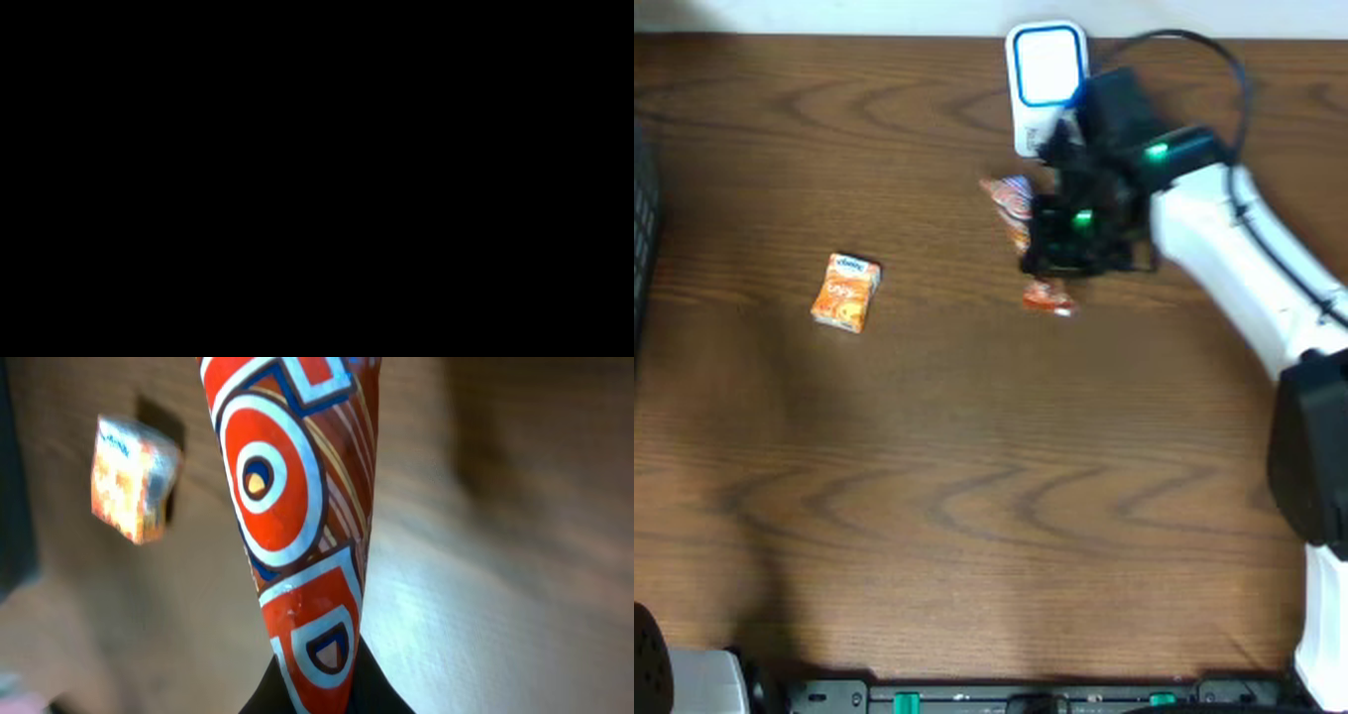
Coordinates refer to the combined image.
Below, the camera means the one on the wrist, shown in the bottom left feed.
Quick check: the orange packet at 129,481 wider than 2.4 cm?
Yes
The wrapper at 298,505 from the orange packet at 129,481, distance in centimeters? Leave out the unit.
20.3
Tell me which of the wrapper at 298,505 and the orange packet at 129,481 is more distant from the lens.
orange packet
